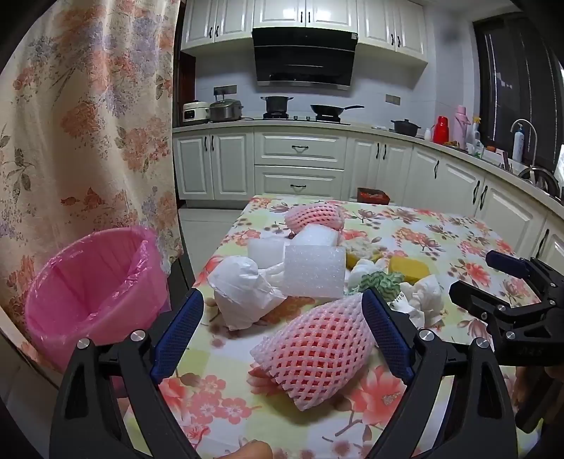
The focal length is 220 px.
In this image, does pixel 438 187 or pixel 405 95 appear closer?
pixel 438 187

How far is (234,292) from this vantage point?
0.22m

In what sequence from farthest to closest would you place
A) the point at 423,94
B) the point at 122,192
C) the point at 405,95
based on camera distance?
the point at 405,95 → the point at 423,94 → the point at 122,192

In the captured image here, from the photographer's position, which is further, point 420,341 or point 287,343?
point 287,343

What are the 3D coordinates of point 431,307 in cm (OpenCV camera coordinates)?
(18.9, 9.4, 21.9)

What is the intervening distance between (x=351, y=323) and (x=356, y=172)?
1.68 meters

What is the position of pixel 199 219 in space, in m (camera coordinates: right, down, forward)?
(-0.726, -0.119, 1.786)

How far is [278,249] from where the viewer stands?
286mm

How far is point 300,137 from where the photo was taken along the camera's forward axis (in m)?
1.57

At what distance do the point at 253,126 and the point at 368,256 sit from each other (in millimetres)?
1557

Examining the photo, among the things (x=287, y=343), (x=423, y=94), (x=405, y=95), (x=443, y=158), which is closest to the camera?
(x=287, y=343)

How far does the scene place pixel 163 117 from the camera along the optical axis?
491mm

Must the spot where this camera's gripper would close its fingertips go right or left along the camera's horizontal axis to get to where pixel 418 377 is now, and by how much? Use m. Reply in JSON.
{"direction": "right", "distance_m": 0.044}

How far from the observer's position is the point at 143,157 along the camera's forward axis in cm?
44.4

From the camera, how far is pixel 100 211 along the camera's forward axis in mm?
308

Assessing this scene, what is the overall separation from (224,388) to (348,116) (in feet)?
7.46

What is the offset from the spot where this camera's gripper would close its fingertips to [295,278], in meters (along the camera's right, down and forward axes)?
(0.012, 0.010, 0.081)

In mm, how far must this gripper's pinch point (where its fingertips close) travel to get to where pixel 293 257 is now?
89

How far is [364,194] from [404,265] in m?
1.44

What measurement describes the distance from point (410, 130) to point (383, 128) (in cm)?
41.6

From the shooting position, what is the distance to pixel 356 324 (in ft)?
0.57

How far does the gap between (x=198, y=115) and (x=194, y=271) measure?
135.8 cm

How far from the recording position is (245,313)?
0.23 metres

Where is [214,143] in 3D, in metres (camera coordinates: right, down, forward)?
(-0.569, -0.743, 1.631)

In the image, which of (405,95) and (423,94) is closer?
(423,94)

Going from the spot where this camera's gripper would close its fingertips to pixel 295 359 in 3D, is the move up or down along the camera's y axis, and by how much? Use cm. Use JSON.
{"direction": "down", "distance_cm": 6.8}

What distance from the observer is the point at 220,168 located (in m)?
1.74
